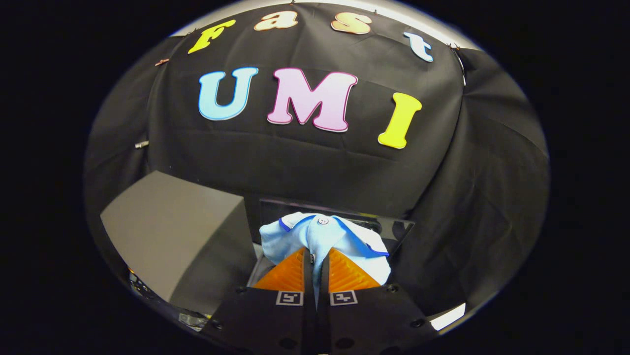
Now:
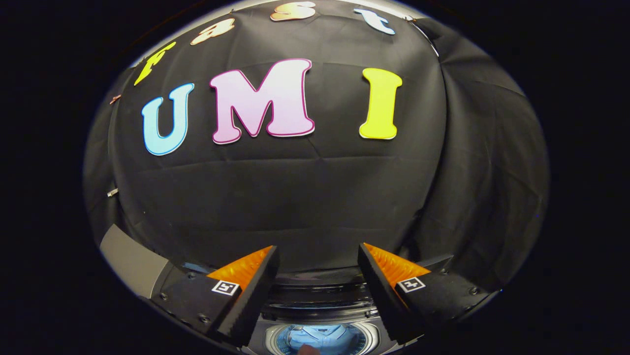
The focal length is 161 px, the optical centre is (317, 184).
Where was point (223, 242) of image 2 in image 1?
[244, 202]
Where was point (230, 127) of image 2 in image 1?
[284, 112]
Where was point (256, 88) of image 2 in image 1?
[311, 89]
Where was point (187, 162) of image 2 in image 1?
[236, 131]
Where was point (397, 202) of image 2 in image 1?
[392, 198]
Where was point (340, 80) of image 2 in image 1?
[376, 97]
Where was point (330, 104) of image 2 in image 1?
[363, 114]
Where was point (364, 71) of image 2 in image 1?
[394, 94]
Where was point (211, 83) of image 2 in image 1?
[275, 73]
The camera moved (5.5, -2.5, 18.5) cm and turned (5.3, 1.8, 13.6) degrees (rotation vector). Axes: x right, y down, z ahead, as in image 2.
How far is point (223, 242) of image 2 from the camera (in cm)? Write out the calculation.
In image 1: (244, 202)
Lens distortion: too large to triangulate
Estimated depth: about 61.7 cm
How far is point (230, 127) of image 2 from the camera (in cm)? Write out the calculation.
In image 1: (284, 112)
Lens distortion: too large to triangulate
Estimated depth: about 43.9 cm
